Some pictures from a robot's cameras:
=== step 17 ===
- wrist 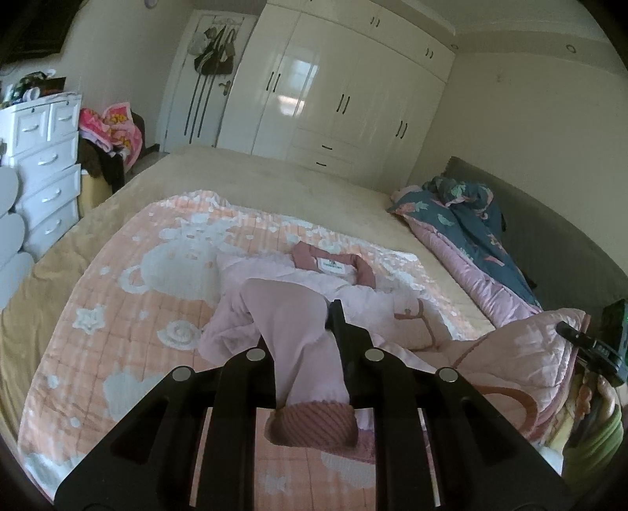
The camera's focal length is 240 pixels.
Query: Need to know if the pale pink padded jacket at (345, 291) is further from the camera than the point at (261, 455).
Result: yes
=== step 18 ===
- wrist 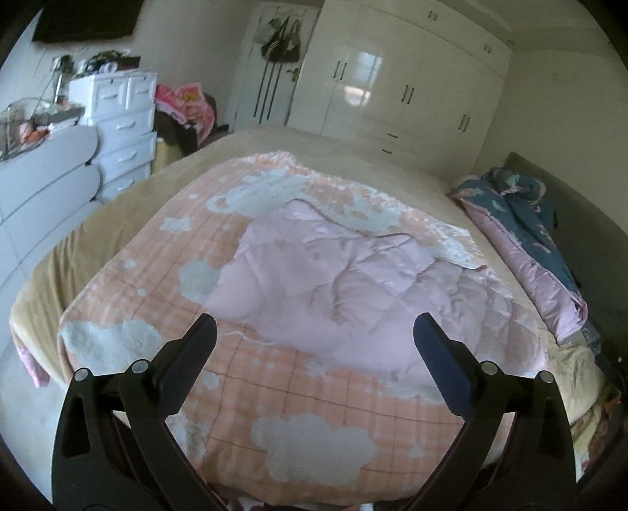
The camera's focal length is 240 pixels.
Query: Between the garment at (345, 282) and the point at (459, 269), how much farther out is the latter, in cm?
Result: 19.6 cm
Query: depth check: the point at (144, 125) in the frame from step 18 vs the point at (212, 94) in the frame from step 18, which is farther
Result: the point at (212, 94) in the frame from step 18
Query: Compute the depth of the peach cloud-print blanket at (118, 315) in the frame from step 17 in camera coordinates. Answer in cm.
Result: 29.5 cm
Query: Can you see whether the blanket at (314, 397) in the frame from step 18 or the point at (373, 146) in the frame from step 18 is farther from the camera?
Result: the point at (373, 146) in the frame from step 18
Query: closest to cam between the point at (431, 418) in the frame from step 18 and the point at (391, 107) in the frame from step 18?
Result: the point at (431, 418) in the frame from step 18
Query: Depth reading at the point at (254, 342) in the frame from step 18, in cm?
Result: 29.6 cm
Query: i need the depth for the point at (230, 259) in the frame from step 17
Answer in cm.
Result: 39.5 cm
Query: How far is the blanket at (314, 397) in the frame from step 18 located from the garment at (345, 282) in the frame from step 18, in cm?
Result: 15.0 cm
